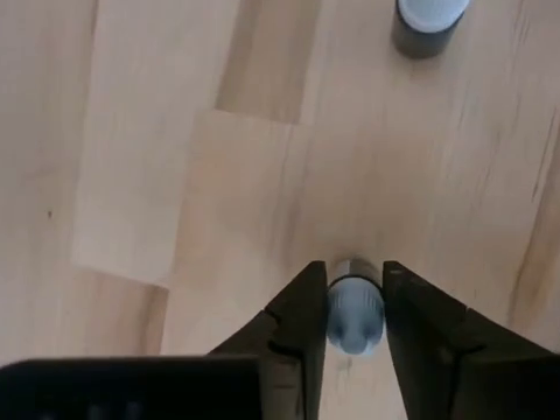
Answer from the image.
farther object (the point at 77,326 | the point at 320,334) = point at 77,326
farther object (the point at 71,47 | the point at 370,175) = point at 71,47
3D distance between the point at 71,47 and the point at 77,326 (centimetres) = 11
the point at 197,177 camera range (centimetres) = 14
